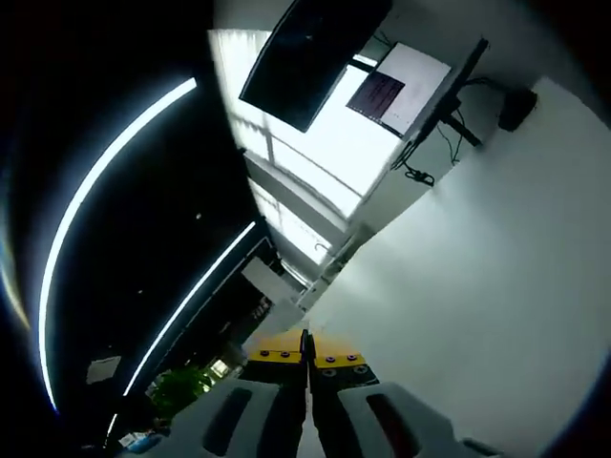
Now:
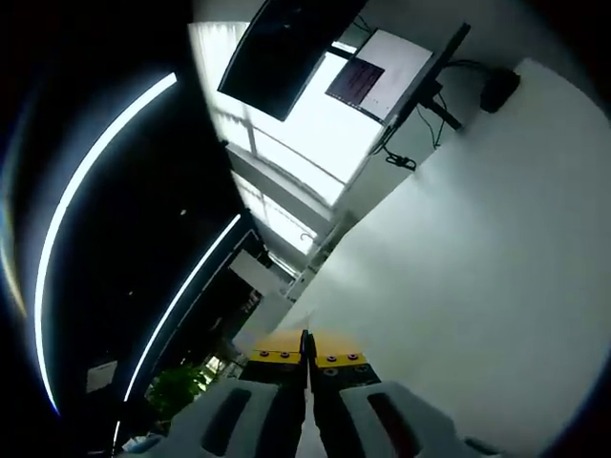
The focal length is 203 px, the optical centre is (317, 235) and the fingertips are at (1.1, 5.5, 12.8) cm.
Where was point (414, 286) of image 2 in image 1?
[431, 301]
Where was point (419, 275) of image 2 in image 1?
[436, 291]
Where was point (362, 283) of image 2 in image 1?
[376, 296]
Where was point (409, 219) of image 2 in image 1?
[427, 236]
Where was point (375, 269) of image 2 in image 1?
[391, 283]
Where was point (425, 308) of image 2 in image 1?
[440, 322]
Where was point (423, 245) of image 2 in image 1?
[441, 262]
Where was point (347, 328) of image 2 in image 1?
[362, 340]
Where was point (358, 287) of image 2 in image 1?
[372, 300]
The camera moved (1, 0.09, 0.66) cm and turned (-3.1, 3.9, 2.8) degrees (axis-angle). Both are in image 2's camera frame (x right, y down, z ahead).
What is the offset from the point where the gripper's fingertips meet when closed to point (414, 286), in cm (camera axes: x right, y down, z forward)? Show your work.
Same point in image 1: (431, 301)
Lens distortion: too large to triangulate
Estimated depth ≈ 17.9 cm
Right of the camera ≈ 9.6 cm
Down from the camera ≈ 5.0 cm
From the fingertips = (right, down, depth) − fingertips = (9.6, 5.0, 17.9) − (1.1, 5.5, 12.8) = (8.5, -0.5, 5.1) cm
Is that point where the fingertips would close? no
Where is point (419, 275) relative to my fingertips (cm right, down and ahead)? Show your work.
Same point in image 1: (436, 291)
Lens distortion: too large to triangulate
Estimated depth ≈ 18.4 cm
Right of the camera ≈ 10.3 cm
Down from the camera ≈ 4.0 cm
From the fingertips = (right, down, depth) − fingertips = (10.3, 4.0, 18.4) − (1.1, 5.5, 12.8) = (9.2, -1.5, 5.6) cm
Is that point where the fingertips would close? no
